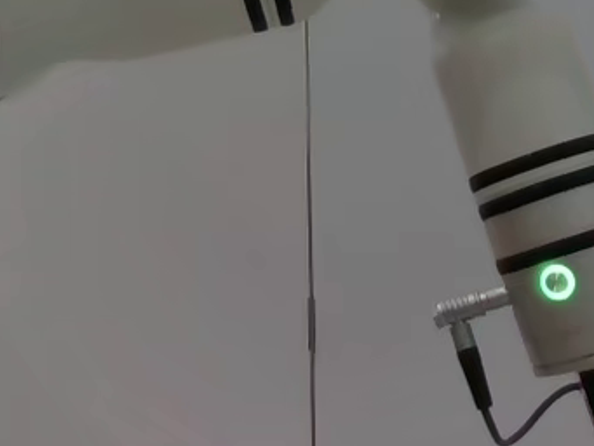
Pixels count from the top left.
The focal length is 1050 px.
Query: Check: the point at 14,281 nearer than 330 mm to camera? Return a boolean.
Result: False
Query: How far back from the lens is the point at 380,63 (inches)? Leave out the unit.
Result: 32.3
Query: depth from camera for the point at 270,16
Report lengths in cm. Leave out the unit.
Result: 37.9
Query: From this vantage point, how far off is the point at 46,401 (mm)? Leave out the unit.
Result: 824
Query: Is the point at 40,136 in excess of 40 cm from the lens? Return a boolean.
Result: True
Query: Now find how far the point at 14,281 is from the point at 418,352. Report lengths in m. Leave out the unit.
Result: 0.317
